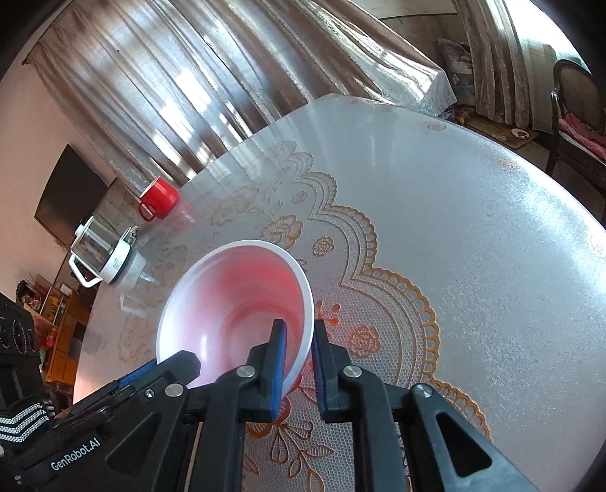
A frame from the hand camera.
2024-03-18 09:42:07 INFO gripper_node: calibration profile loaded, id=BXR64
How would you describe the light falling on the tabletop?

Bright, with glossy reflections.

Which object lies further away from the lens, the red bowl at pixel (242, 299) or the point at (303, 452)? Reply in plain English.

My answer is the red bowl at pixel (242, 299).

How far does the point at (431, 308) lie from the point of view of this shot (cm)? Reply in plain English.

Maybe 12.6 cm.

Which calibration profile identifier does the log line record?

The log line records the calibration profile identifier BXR64.

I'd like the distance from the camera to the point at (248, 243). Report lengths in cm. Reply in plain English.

About 15.7 cm.

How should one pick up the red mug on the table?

Hold it by its handle.

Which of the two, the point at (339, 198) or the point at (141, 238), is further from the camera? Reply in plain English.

The point at (141, 238), by depth.

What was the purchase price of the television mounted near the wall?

The photo does not show what the dark screen cost, so its price cannot be determined.

